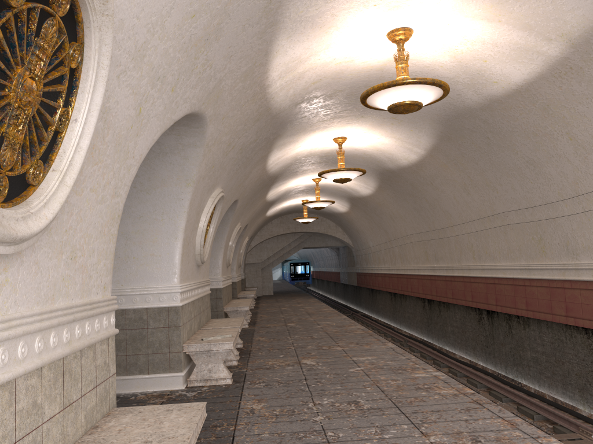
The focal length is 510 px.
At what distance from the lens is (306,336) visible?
10077mm

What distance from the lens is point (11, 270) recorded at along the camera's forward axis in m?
2.09

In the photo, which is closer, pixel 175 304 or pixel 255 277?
pixel 175 304

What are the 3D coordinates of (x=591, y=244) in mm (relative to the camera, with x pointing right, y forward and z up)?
(4087, 7114, -317)

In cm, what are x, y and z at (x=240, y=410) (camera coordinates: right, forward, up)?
(-54, 500, -184)

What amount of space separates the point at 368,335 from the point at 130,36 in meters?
8.07

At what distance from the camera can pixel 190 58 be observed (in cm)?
371

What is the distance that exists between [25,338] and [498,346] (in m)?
9.99

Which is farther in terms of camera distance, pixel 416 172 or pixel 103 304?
pixel 416 172

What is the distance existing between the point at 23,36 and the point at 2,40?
13 cm

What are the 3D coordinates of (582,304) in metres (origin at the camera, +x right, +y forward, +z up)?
(4.14, 7.42, -1.20)

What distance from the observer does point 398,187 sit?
13.5 m

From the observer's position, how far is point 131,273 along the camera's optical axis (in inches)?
243

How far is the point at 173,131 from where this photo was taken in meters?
5.27

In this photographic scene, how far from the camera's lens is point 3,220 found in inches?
72.9

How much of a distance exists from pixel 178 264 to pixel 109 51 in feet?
13.5

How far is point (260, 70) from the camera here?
5.37 meters

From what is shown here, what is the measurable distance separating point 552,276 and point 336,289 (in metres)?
26.2

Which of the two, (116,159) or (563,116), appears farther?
(563,116)

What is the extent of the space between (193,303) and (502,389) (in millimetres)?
5434

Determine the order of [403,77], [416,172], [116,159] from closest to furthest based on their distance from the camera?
[116,159] → [403,77] → [416,172]

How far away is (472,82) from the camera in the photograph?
7003 mm

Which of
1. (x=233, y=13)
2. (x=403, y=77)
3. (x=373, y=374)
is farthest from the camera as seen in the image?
(x=373, y=374)
